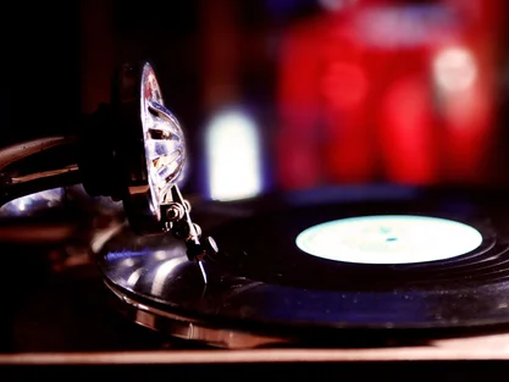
**Point (32, 151) is it farther from camera than the record label? Write 1 for yes and 0 for no.**
0

**please estimate depth for the shiny chrome part at (147, 147)**
43.9 cm.

**Quick one: point (100, 219) or the vinyl record, which is farther out from the camera?**
Point (100, 219).

**Depth estimate for point (115, 178), please.**
44.7 cm.

**What's the distance between the vinyl record at (405, 265) and the shiny chrome part at (147, 147)?**
12.0 cm.

**Camera-to-point (132, 123) range?**
43.9 cm.

